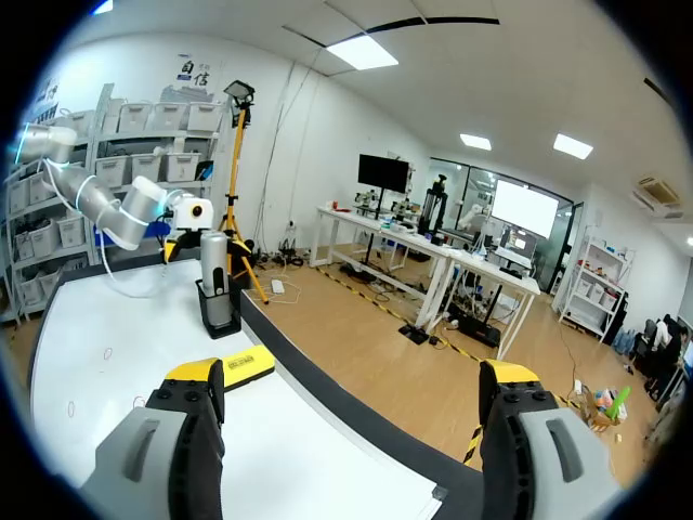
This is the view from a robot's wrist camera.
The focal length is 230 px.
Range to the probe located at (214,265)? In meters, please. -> 0.342 meters
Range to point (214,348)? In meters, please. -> 0.348 meters
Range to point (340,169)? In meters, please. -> 3.317 meters
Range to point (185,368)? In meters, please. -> 0.072 meters
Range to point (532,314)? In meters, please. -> 2.588 meters
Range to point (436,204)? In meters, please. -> 3.886 meters
